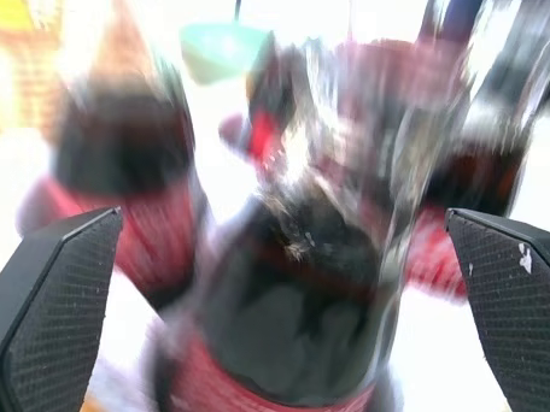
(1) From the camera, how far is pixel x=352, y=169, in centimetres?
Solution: Roughly 9.1 centimetres.
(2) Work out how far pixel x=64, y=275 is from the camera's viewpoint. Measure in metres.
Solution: Roughly 0.073 metres.
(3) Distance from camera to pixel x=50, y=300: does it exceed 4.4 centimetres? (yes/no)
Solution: Yes.
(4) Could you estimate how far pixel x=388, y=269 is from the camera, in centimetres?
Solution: Roughly 10.5 centimetres.
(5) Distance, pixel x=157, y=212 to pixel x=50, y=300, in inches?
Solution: Roughly 3.7 inches.
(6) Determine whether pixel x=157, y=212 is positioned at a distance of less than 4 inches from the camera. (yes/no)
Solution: No.
